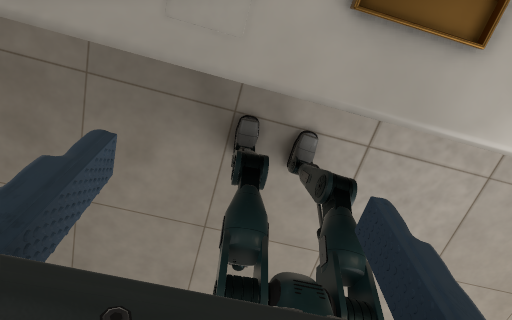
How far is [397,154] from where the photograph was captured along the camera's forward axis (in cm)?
153.5

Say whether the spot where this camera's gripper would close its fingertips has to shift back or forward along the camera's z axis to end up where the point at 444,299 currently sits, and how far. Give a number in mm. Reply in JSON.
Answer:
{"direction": "back", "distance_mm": 50}

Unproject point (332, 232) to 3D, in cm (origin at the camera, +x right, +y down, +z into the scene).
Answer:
(19.2, 18.2, 87.4)

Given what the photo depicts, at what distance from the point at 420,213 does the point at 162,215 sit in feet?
4.05

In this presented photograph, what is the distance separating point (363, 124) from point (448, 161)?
442mm

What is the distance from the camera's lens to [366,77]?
0.47m

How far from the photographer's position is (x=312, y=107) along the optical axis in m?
1.44

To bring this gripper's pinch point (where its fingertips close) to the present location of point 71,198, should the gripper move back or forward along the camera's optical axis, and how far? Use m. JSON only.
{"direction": "back", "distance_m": 0.044}

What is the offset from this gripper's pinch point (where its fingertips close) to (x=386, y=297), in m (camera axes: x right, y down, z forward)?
(0.052, 0.038, -0.027)

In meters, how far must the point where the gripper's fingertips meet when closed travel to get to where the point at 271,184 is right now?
1.44

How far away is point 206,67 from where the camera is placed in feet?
1.52

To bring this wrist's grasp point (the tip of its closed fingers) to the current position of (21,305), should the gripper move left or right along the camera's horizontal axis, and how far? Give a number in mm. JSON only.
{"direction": "left", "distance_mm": 30}

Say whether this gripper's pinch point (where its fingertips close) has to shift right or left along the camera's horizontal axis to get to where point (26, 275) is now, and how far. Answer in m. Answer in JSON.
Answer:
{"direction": "left", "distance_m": 0.032}

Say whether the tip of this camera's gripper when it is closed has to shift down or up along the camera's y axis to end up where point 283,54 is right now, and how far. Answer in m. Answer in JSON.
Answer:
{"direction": "up", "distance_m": 0.150}

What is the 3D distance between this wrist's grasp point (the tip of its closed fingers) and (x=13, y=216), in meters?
0.09

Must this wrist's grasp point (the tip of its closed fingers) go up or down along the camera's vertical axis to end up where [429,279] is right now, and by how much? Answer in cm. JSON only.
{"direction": "down", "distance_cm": 2.7}

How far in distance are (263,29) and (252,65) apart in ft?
0.15

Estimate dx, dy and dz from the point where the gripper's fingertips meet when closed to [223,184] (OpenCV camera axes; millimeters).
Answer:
(-143, 101, 1433)

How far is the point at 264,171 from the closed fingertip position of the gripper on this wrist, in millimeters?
819

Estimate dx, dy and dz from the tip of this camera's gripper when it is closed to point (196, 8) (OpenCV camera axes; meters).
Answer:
(-0.068, -0.198, 0.278)
